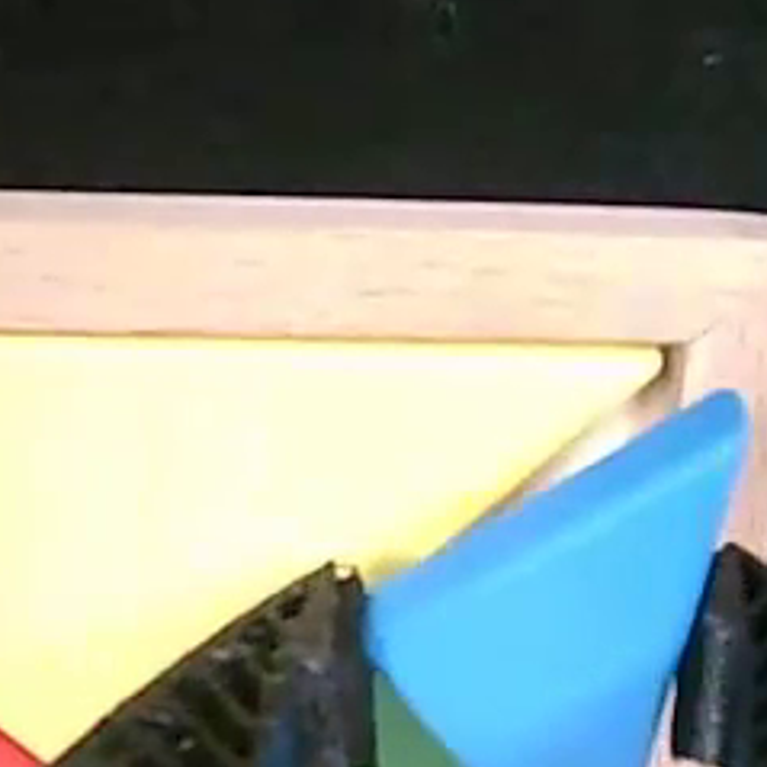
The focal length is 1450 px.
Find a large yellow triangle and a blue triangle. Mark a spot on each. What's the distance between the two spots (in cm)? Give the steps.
Large yellow triangle: pixel (43, 511), depth ≈ 13.5 cm
Blue triangle: pixel (531, 640), depth ≈ 11.9 cm
Gap across the image ≈ 4.6 cm
Depth gap = 13.5 − 11.9 = 1.6 cm
Distance = √(gap across the image² + depth gap²) = √(4.6² + 1.6²) = 4.9 cm
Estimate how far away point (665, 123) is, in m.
0.13
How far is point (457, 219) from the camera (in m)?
0.13
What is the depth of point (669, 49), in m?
0.13
